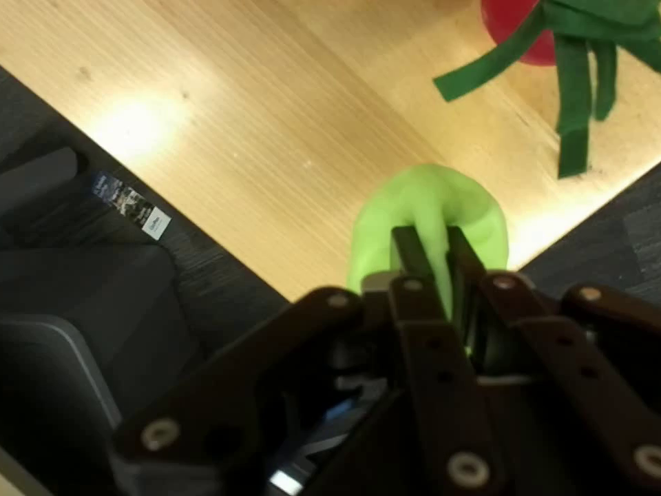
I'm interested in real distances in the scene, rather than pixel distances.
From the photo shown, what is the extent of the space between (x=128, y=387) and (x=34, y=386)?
18.2 centimetres

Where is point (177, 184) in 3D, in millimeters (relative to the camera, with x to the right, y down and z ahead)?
(-83, -34, 280)

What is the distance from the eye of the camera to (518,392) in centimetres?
8.9

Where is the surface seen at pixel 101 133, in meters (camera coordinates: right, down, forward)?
(-0.122, -0.061, 0.277)

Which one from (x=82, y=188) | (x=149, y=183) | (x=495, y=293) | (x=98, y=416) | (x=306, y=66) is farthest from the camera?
(x=82, y=188)

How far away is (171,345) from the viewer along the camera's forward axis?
1294 mm

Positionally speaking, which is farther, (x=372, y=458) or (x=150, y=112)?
(x=150, y=112)

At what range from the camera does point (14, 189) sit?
1.096m

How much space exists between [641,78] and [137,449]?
0.230 meters

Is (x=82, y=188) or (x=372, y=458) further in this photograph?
(x=82, y=188)

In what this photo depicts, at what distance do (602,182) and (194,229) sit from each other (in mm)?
1215

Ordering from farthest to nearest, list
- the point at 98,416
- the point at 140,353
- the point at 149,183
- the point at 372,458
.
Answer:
the point at 140,353
the point at 98,416
the point at 149,183
the point at 372,458

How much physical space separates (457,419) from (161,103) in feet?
0.776

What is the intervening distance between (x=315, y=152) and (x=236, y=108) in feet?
0.146

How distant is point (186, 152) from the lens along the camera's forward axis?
0.270 metres

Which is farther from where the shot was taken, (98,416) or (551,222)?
(98,416)

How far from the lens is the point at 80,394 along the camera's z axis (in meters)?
1.043

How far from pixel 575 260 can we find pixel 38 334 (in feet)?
3.842

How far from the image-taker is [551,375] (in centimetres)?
8.3

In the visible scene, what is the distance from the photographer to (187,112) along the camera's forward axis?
260mm

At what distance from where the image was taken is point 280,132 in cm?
25.4

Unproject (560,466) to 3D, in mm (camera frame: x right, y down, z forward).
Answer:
(34, 32, 73)

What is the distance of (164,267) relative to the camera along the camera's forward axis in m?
1.356
